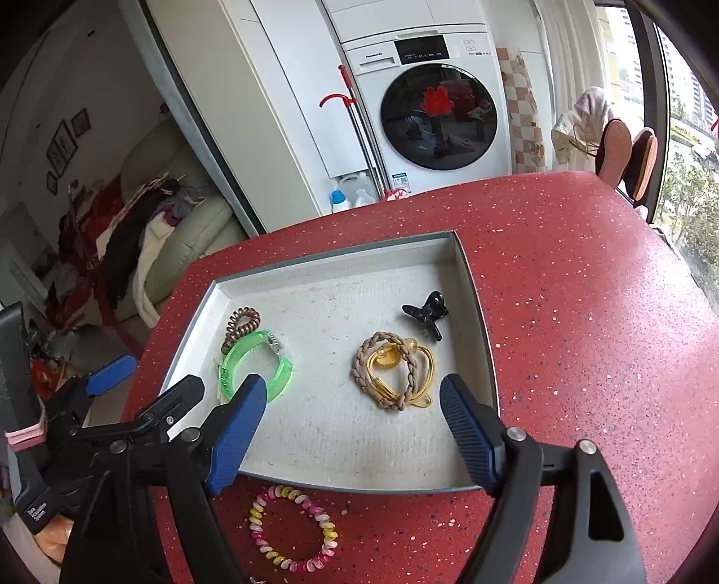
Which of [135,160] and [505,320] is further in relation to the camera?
[135,160]

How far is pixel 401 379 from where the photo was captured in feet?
0.65

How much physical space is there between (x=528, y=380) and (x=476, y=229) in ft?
0.61

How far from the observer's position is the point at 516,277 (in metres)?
0.22

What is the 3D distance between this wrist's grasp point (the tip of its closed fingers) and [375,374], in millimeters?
80

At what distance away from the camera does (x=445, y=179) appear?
3.641 ft

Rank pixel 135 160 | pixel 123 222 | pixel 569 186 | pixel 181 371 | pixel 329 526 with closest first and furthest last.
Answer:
pixel 329 526 < pixel 181 371 < pixel 569 186 < pixel 123 222 < pixel 135 160

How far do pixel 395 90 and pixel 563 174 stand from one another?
33.41 inches

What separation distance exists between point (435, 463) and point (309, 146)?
1.21 metres

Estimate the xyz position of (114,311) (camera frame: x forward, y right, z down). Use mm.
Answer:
(898, -1064, 22)

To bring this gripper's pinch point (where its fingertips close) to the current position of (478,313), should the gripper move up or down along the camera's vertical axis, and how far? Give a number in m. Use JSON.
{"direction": "up", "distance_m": 0.032}

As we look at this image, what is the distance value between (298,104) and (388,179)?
53.2 cm

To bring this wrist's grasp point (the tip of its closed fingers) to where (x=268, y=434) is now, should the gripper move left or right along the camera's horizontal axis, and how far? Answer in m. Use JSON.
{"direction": "left", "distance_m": 0.068}

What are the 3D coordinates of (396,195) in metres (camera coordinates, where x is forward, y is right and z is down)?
(1.083, 0.185, -0.468)

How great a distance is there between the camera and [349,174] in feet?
3.97

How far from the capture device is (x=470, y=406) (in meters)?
0.09

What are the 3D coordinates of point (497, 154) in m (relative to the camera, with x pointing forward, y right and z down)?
(0.972, 0.649, -0.679)

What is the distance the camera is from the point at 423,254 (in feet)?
0.85

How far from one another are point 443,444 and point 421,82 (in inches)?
45.87

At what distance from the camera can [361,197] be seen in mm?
1180

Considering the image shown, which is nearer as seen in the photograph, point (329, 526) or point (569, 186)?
point (329, 526)

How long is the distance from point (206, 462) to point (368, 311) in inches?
7.87

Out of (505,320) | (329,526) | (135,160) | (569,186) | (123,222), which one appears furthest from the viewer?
(135,160)

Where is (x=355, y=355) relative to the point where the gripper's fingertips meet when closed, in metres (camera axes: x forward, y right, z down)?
(0.094, 0.002, 0.003)

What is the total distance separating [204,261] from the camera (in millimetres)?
466

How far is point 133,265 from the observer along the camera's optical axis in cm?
86.3

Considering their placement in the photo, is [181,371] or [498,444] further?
[181,371]
